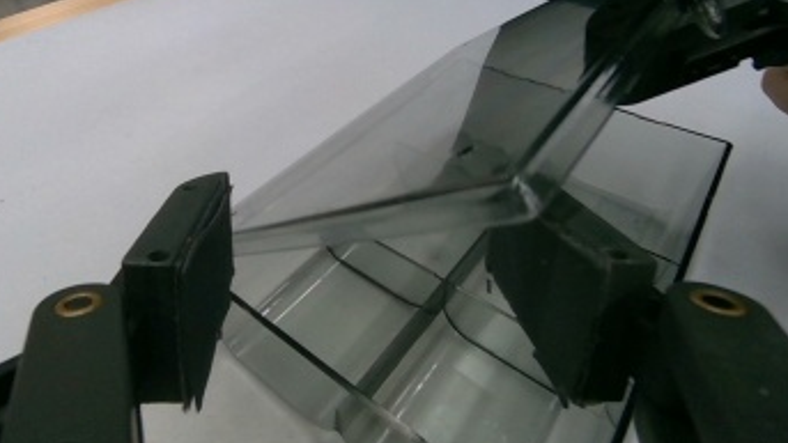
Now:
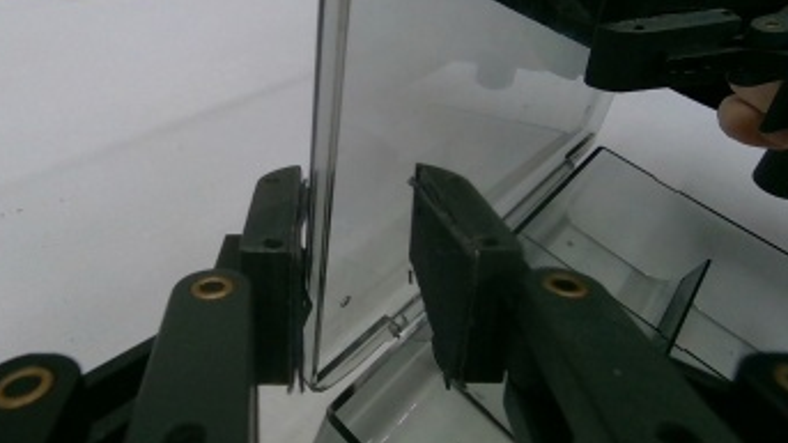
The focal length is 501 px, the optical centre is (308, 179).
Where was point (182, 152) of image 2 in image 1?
[129, 139]
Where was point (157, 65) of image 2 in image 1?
[108, 78]
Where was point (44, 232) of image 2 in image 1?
[22, 213]
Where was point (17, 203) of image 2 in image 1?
[0, 196]
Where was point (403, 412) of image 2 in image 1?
[303, 290]
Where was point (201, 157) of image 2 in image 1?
[144, 139]
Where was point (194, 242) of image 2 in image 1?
[138, 200]
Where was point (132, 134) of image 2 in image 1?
[88, 132]
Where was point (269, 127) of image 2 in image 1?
[202, 107]
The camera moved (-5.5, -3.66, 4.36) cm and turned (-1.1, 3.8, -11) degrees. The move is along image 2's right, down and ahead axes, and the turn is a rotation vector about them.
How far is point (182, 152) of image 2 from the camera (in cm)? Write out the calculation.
Same point in image 1: (129, 139)
Lens distortion: small
Corrected for the turn = (129, 139) rotated by (1.1, -3.8, 11) degrees = (103, 91)
Parallax in x = 103 - 182 = -79 px
Pixels from centre = 103 - 308 = -205 px
Depth = (focal length × move right - pixels from centre × move ahead) / parallax = (501 × (-5.5) - (-205) × 4.36) / (-79) = (-2755.5 - (-893.8)) / (-79) = -1861.7 / (-79) = 23.6 cm
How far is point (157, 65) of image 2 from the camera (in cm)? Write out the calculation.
Same point in image 1: (108, 78)
Lens distortion: small
Corrected for the turn = (108, 78) rotated by (1.1, -3.8, 11) degrees = (92, 24)
Parallax in x = 92 - 157 = -65 px
Pixels from centre = 92 - 308 = -216 px
Depth = (focal length × move right - pixels from centre × move ahead) / parallax = (501 × (-5.5) - (-216) × 4.36) / (-65) = (-2755.5 - (-941.76)) / (-65) = -1813.74 / (-65) = 27.9 cm
